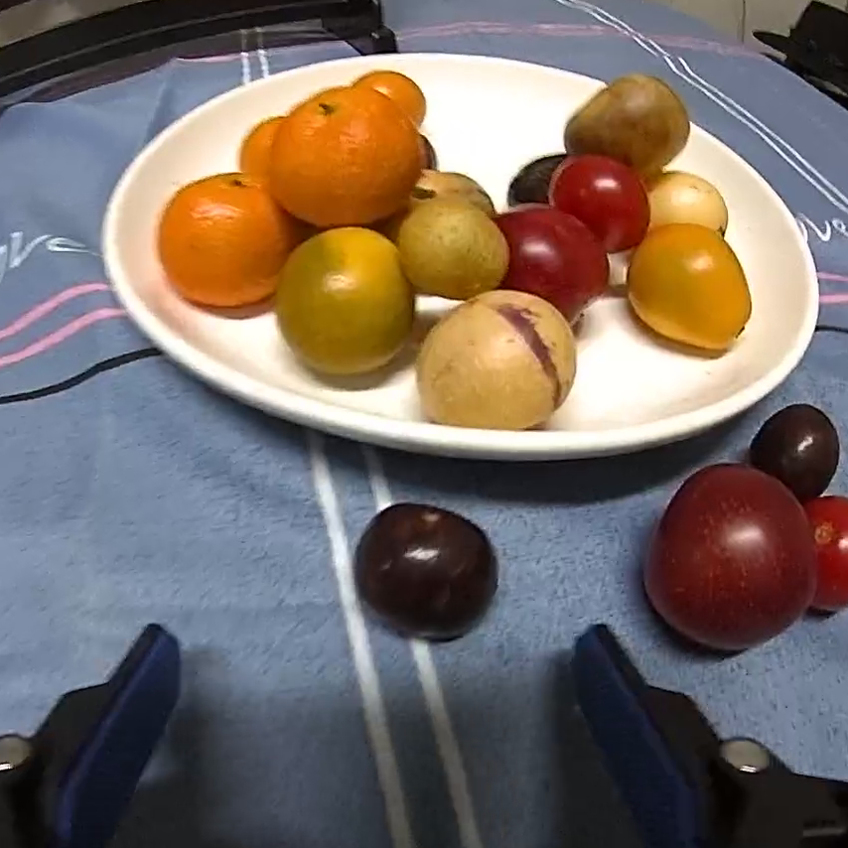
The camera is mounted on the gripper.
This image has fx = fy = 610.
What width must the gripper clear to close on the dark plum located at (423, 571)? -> 3.1cm
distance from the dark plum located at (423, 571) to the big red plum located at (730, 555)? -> 6.4cm
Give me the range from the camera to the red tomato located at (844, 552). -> 11.4cm
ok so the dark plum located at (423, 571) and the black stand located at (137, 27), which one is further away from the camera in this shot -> the black stand
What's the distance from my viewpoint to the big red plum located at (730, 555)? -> 10.8cm
